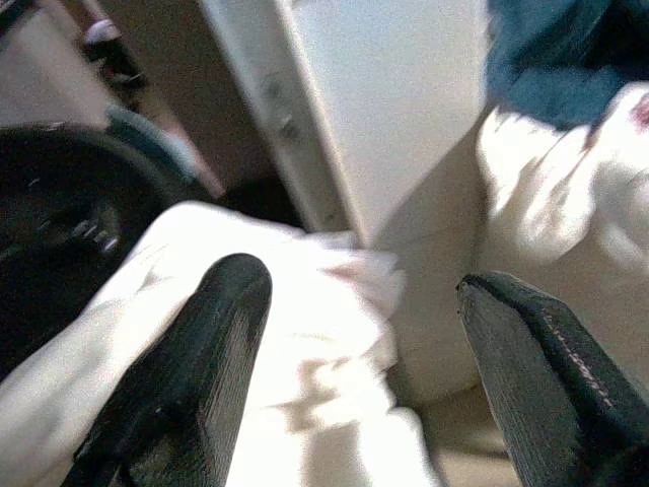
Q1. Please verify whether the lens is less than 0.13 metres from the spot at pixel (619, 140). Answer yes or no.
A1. No.

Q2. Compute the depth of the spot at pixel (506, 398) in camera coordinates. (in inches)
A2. 3.3 inches.

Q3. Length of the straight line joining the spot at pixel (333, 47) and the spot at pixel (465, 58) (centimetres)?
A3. 10.9 centimetres.

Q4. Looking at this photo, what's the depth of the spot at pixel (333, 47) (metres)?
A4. 0.283 metres.

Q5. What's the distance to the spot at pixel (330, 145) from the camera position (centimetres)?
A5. 34.0 centimetres.

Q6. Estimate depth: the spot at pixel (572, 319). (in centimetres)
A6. 7.1 centimetres.

